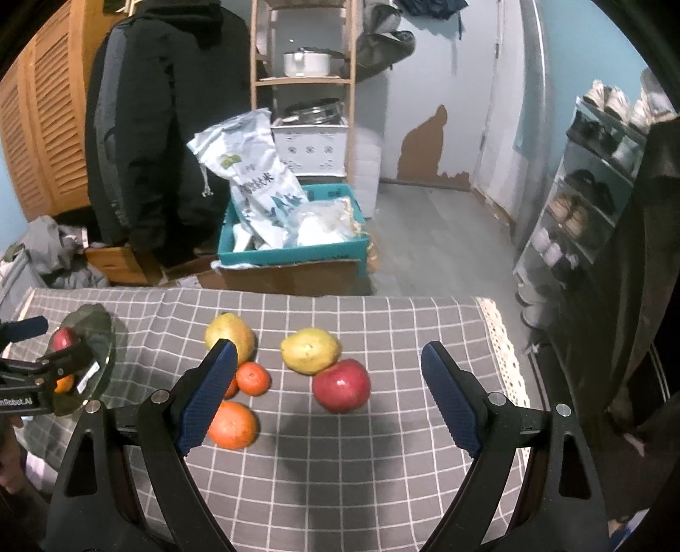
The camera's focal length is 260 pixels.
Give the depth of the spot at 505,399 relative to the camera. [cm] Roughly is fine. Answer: ~7 cm.
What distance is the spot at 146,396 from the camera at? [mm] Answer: ~282 mm.
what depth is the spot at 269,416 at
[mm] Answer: ~308 mm.
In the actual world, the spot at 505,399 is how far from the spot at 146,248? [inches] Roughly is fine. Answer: ~31 in.
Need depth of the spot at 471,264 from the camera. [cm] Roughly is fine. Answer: ~108 cm.
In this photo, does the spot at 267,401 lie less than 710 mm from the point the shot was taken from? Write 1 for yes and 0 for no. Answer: 1
